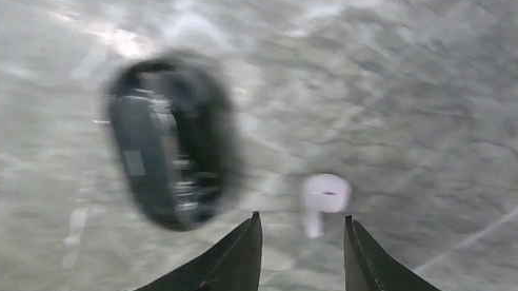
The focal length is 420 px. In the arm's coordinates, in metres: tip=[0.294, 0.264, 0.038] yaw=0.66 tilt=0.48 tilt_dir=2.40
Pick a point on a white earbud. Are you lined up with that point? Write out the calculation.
White earbud: at (324, 193)
Going straight down, the gripper lands at: (309, 196)
Offset right in the picture ≈ 0.006 m
Offset up in the picture ≈ 0.001 m
Picture right, in the arm's axes = (cos(yaw), sin(yaw)) = (cos(0.66), sin(0.66)) = (0.790, 0.613)
Picture up, in the arm's axes = (-sin(yaw), cos(yaw)) = (-0.613, 0.790)
Move = offset right × picture right + offset up × picture up = 0.006 × (0.790, 0.613) + 0.001 × (-0.613, 0.790) = (0.004, 0.004) m
Goal = tip + move = (0.294, 0.264) + (0.004, 0.004) = (0.298, 0.268) m
Distance to move = √(0.004² + 0.004²) = 0.006 m
Lined up (within 0.02 m)? 0.006 < 0.02, so yes
